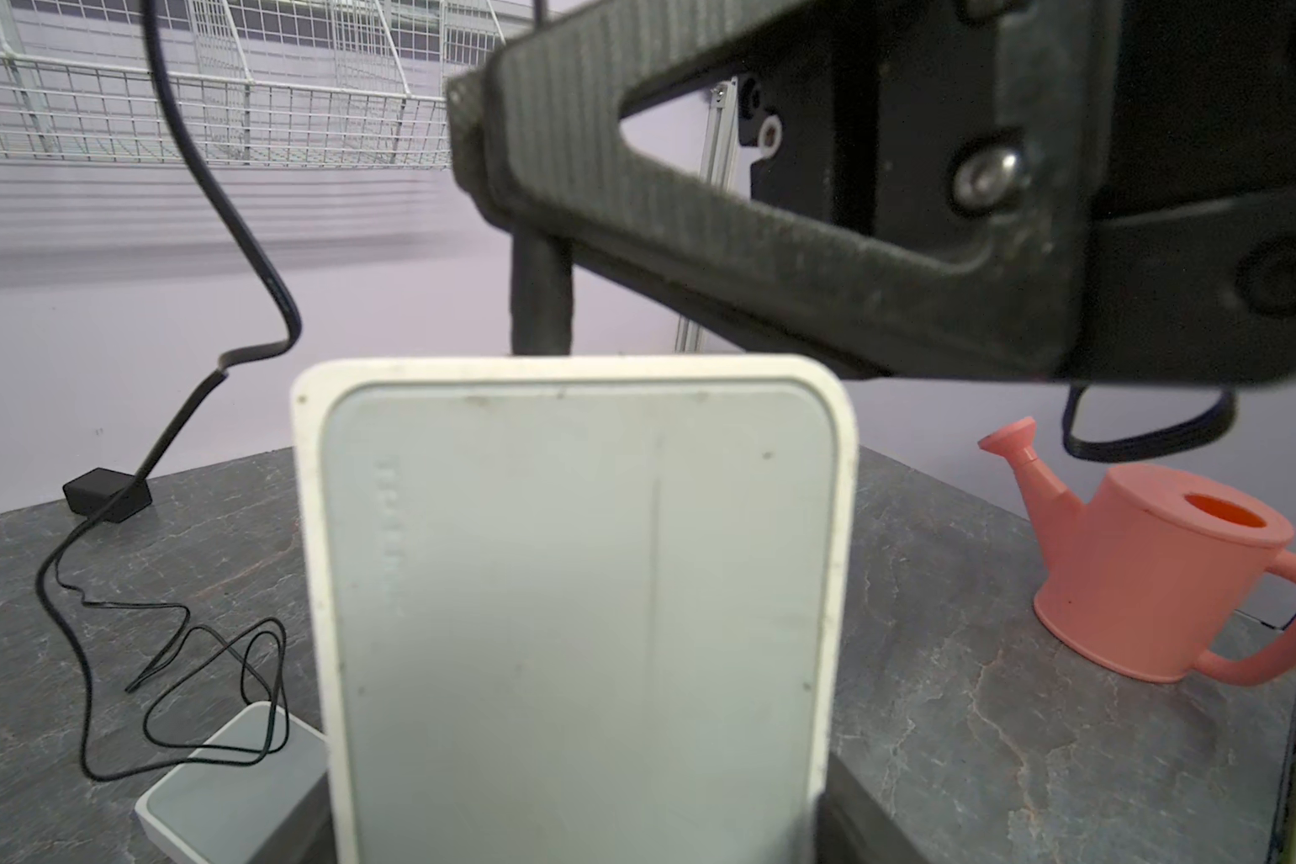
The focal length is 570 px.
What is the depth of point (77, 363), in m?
0.497
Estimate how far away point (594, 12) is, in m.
0.064
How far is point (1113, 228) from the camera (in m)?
0.073
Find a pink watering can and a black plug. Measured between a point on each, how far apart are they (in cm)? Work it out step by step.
Pink watering can: pixel (1151, 574), depth ≈ 38.1 cm
Black plug: pixel (539, 292), depth ≈ 7.2 cm
Difference in the image plane ≈ 40.3 cm
Depth difference = 38.1 - 7.2 = 30.9 cm
Total distance = √(difference in the image plane² + depth difference²) = √(40.3² + 30.9²) = 50.8 cm
